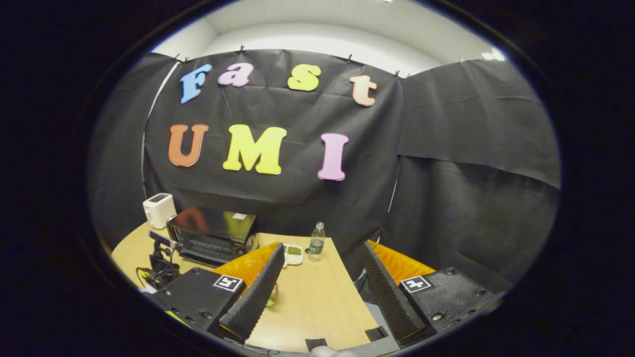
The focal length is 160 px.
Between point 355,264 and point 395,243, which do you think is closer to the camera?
point 395,243

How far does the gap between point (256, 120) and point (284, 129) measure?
17.8 cm

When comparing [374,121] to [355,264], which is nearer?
[374,121]

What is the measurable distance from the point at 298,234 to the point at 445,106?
48.90 inches

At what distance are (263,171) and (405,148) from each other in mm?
896

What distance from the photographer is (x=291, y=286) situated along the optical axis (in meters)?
0.46

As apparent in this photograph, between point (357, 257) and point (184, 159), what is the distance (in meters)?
1.46

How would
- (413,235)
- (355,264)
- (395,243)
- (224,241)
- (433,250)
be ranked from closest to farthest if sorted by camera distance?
(224,241) < (433,250) < (413,235) < (395,243) < (355,264)

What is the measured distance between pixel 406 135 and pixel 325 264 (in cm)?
98.0

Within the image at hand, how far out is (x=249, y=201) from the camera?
87.5 centimetres

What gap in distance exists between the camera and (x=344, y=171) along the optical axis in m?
0.95

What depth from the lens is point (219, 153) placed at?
31.45 inches

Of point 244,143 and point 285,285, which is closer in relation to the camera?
point 285,285

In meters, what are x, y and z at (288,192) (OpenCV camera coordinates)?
(-0.181, 0.068, 0.913)

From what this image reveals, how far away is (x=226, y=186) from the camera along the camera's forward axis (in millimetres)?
840

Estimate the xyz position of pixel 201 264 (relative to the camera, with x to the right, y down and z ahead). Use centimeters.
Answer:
(-47.8, 37.6, 42.8)

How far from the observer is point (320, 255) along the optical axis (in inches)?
25.44

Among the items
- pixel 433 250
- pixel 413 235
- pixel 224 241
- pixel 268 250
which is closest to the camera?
pixel 268 250

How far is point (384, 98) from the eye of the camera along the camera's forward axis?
90.7 centimetres

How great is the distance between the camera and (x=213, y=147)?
0.78m

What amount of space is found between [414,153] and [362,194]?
1.434 feet

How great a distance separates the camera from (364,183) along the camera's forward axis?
3.258 ft

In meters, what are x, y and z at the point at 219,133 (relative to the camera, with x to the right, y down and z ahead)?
(-0.600, -0.330, 0.775)
